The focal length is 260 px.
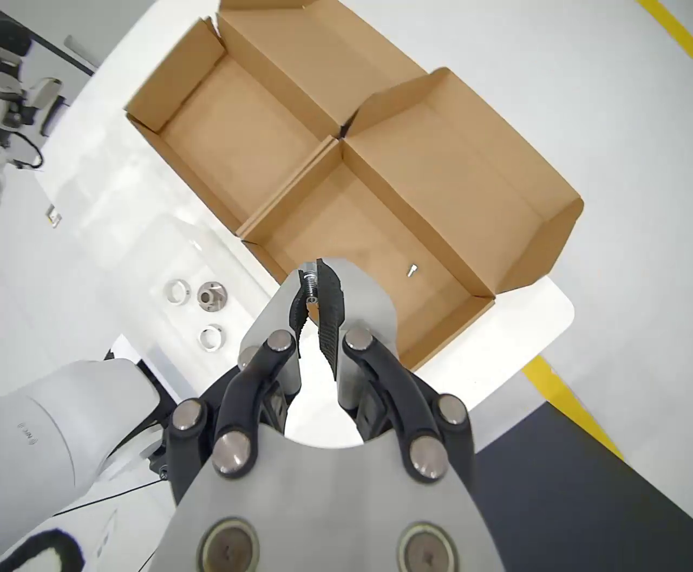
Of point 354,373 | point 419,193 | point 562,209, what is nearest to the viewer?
point 354,373

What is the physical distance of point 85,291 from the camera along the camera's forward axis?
1.481 metres

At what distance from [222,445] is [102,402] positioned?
596 mm

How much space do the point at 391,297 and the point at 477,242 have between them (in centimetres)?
15.4

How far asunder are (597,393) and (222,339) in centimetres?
144.3

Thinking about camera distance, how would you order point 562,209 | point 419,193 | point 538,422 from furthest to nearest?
point 538,422 → point 562,209 → point 419,193

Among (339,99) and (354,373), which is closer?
(354,373)

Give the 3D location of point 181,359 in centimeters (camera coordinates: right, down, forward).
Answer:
(-28.4, 15.9, 49.0)

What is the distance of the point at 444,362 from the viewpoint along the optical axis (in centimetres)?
41.6

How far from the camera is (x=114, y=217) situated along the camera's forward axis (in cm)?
52.3

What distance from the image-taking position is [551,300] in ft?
1.269

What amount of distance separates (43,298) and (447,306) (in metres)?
2.299

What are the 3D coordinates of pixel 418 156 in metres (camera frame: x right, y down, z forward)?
(0.134, -0.184, 0.393)

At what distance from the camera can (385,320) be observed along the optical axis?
0.322ft

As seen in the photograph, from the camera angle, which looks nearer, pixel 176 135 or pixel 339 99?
pixel 339 99

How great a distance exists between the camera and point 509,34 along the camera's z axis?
1004 millimetres

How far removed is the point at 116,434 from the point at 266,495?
598mm

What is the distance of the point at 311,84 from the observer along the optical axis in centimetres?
38.6

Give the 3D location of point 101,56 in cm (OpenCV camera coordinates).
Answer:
(-66.6, -64.2, 69.3)

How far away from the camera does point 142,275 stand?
1.535 ft

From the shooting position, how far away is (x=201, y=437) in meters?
0.064

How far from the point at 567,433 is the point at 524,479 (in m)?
0.220

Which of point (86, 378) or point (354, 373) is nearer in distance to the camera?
point (354, 373)
